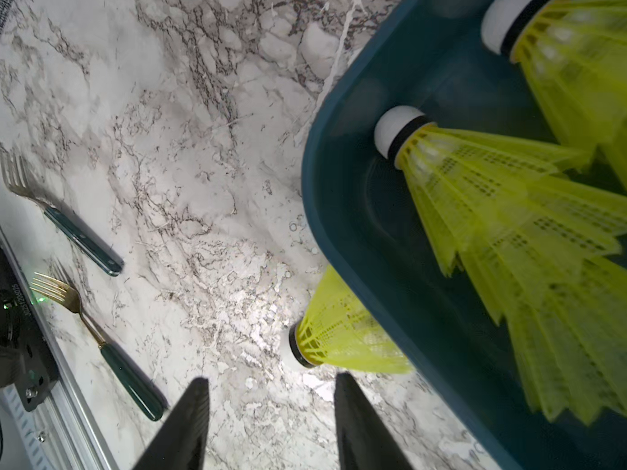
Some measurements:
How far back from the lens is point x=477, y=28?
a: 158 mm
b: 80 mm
a
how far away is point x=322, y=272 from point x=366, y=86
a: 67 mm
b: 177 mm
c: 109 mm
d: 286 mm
c
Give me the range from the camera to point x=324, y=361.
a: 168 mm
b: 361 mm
a
